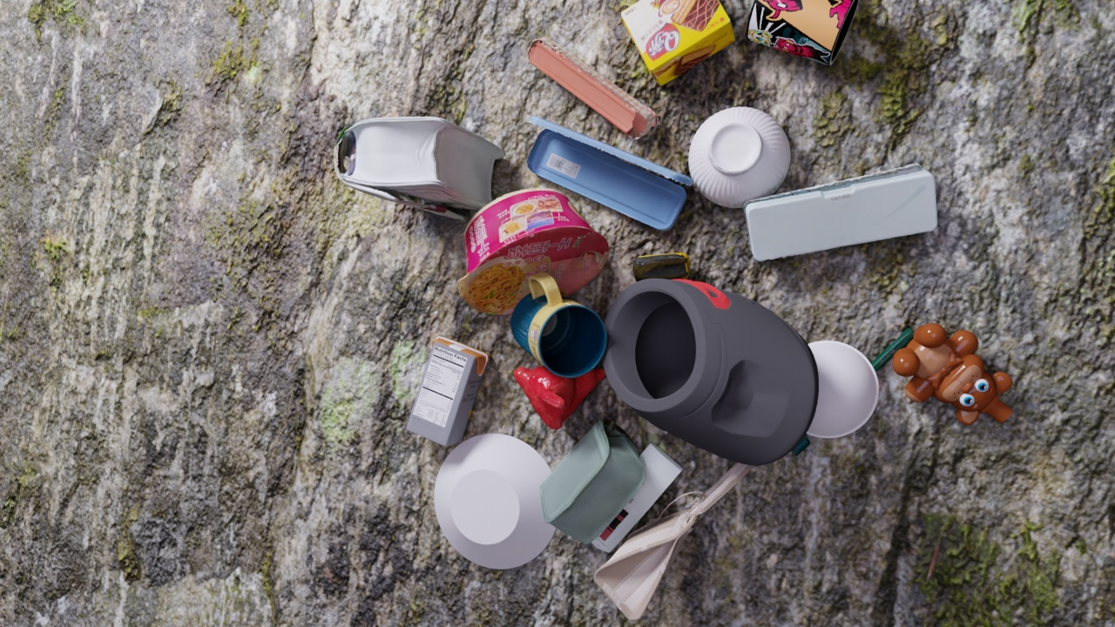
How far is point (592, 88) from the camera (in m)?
0.963
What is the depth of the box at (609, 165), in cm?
96.5
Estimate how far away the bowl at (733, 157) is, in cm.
91.8
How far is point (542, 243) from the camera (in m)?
0.908
